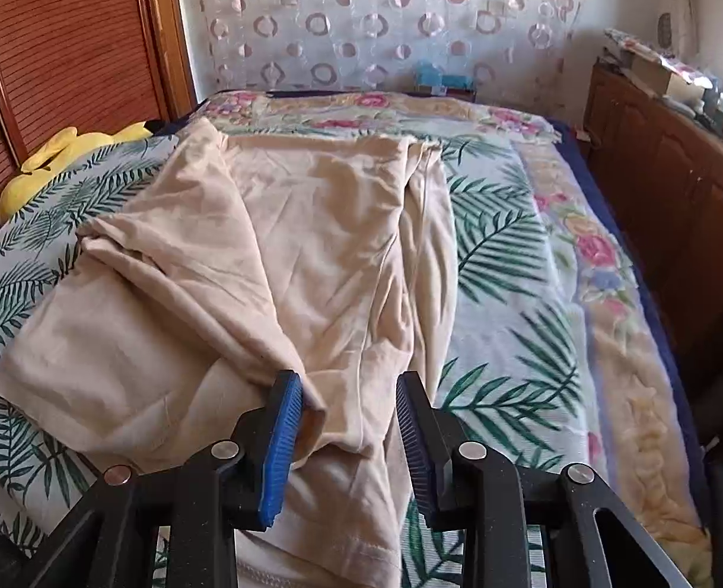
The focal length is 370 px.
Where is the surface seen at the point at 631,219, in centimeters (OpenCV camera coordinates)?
(116.0, -31.1, 123.8)

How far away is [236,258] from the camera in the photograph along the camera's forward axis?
0.802 feet

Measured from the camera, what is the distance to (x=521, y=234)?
0.902ft

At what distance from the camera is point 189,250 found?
0.795 ft

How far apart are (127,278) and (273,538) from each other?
0.185 m

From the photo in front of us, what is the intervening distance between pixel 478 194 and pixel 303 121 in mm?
1064

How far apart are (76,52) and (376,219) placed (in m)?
1.204

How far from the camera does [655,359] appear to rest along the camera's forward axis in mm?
504

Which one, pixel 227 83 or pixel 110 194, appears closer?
pixel 110 194

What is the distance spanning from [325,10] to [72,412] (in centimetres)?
217.5

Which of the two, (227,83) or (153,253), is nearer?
(153,253)

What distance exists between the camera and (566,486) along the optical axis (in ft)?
0.208

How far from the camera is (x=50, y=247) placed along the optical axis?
29.3 cm

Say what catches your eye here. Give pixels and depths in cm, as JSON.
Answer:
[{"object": "beige garment", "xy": [292, 253], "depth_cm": 25.8}, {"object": "bedspread", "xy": [505, 265], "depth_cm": 25.3}]

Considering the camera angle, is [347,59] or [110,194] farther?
[347,59]

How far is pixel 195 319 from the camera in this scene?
7.08 inches

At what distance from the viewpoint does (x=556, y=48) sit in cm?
144.6

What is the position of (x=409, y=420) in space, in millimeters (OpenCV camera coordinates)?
(13, 35, 97)
